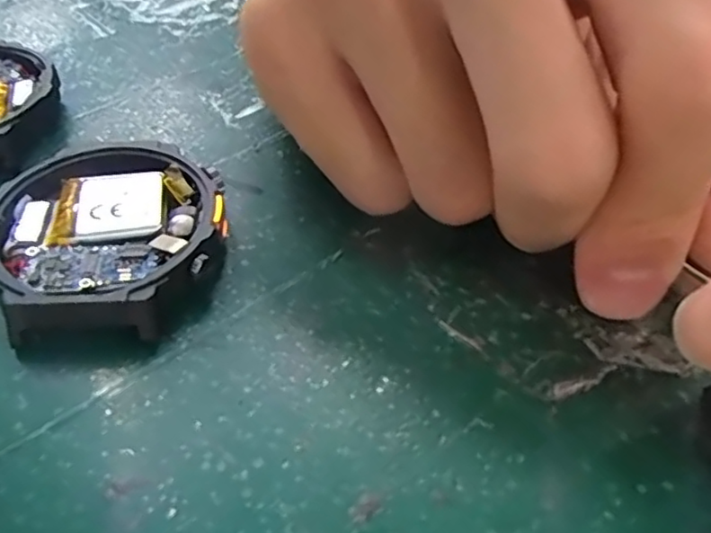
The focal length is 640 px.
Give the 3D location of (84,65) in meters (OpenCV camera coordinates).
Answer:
(-0.082, -0.061, 0.189)

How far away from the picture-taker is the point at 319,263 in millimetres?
135

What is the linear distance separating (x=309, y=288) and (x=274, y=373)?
2.1 centimetres

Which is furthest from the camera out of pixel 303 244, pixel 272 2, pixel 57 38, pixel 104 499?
pixel 57 38

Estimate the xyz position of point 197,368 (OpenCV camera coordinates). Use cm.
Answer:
(-2.9, 1.9, 11.5)

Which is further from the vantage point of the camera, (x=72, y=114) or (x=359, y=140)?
(x=72, y=114)

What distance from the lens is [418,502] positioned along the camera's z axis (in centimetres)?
10.1

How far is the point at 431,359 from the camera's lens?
4.67 inches

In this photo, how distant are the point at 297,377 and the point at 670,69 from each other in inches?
2.90

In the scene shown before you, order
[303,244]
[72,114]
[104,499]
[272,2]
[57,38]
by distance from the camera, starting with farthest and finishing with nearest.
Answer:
[57,38] → [72,114] → [303,244] → [272,2] → [104,499]

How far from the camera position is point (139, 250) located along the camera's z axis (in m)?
0.124

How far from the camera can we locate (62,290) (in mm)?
117

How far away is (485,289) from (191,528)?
70 mm

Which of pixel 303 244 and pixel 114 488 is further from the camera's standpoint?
pixel 303 244

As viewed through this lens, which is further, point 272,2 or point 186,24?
point 186,24

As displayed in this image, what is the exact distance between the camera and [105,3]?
218 mm

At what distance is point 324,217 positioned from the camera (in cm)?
14.5

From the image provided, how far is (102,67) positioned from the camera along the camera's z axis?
0.189 metres

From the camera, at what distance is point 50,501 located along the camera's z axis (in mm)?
96

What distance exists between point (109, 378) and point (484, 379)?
0.067m

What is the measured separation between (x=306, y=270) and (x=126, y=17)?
0.134 m

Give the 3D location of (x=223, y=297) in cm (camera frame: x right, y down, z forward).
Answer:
(-2.7, 0.6, 12.7)

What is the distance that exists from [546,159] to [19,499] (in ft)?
0.320
